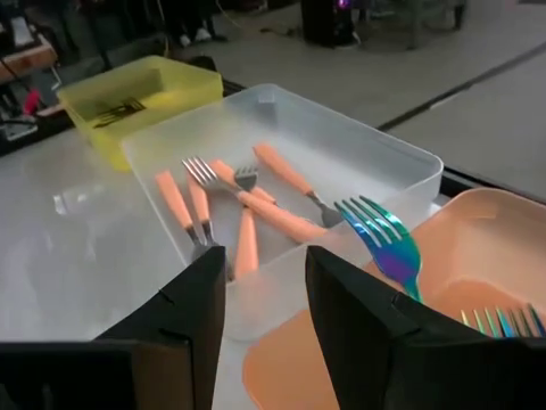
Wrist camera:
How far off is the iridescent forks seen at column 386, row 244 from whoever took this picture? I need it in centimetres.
It's about 20.5 centimetres away.
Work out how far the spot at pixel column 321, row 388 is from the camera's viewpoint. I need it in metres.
Depth: 0.213 metres.
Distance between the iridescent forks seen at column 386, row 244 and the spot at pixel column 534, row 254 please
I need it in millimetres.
89 millimetres
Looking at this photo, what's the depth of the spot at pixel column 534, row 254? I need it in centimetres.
Looks like 22.2 centimetres.
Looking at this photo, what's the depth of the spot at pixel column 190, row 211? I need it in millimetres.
It's about 366 millimetres away.
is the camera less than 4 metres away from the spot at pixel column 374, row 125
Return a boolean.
true
